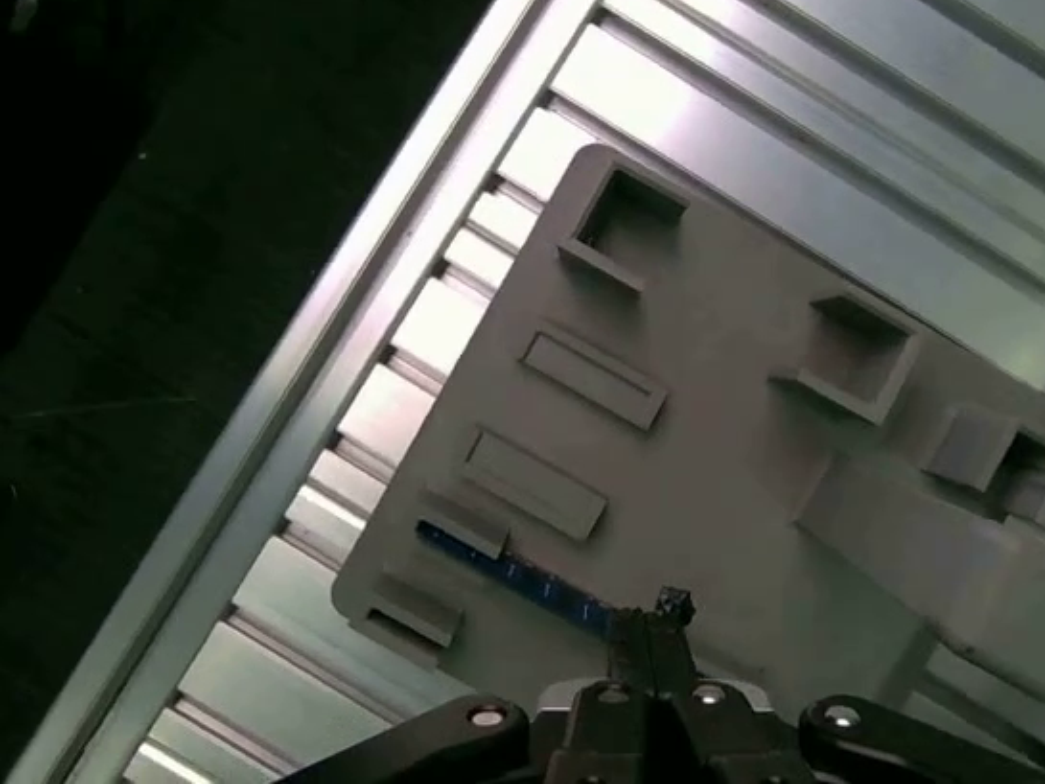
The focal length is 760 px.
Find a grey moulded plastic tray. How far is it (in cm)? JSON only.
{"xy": [677, 405], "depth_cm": 29.3}
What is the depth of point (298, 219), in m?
1.089
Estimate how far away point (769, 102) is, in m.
0.301
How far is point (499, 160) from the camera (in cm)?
30.2
